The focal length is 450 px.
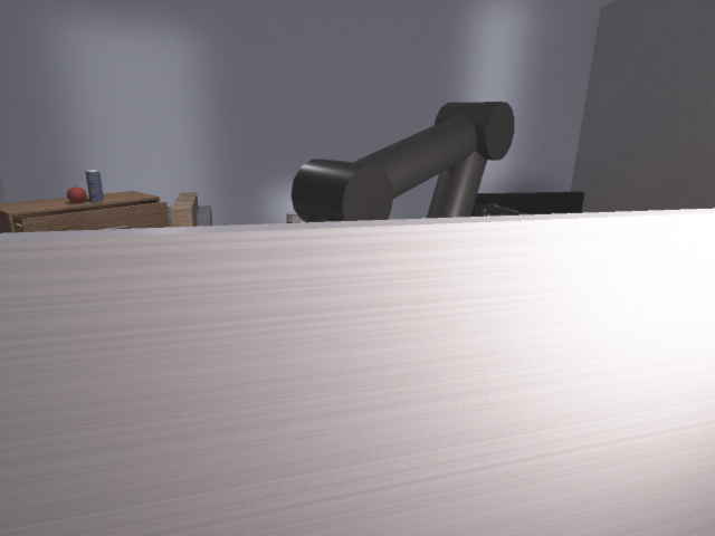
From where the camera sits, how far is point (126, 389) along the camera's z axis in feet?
0.979

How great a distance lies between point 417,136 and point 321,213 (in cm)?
23.7

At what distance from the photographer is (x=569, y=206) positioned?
2.204m

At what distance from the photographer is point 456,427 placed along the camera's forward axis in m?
0.387

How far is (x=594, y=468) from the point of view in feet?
1.491

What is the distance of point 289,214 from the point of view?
96.8 centimetres

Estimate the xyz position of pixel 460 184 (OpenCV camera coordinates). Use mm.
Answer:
(195, -157, 850)

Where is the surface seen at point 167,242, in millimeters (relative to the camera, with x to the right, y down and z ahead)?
(-117, -15, 277)

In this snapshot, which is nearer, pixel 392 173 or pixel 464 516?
pixel 464 516

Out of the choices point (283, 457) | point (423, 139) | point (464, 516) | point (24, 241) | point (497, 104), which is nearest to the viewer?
point (24, 241)

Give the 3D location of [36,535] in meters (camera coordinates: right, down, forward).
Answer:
(-0.222, 0.185, 0.312)

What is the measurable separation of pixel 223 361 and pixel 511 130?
760mm

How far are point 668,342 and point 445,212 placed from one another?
47.9 cm

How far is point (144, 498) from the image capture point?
1.071ft

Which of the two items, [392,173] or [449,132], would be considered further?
[449,132]

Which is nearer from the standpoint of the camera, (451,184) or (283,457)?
(283,457)

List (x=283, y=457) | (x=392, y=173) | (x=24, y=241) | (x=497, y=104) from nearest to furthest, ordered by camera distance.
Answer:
(x=24, y=241) < (x=283, y=457) < (x=392, y=173) < (x=497, y=104)

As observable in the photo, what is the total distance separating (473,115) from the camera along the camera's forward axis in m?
0.832

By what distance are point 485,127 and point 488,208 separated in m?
0.378

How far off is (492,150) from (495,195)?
4.262 feet

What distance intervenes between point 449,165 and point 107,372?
2.173 feet

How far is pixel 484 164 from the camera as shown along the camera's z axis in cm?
86.8

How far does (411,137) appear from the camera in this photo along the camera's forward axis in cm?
76.6
